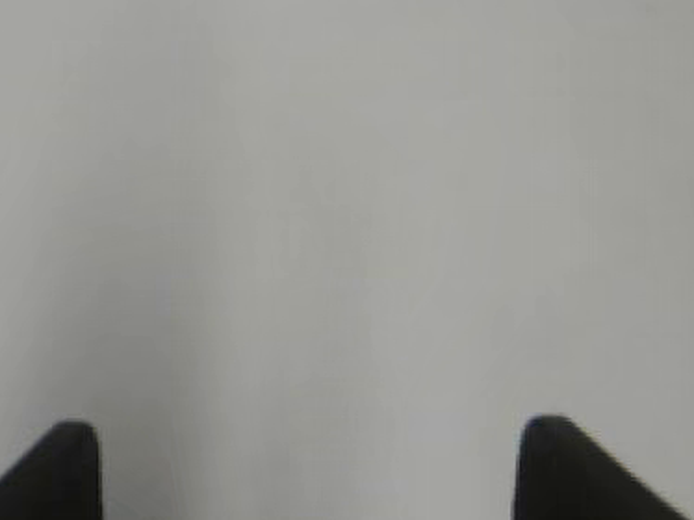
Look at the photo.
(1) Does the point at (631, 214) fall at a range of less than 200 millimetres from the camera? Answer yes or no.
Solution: No.
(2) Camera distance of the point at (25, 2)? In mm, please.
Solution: 350
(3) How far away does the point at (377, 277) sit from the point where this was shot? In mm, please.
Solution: 314
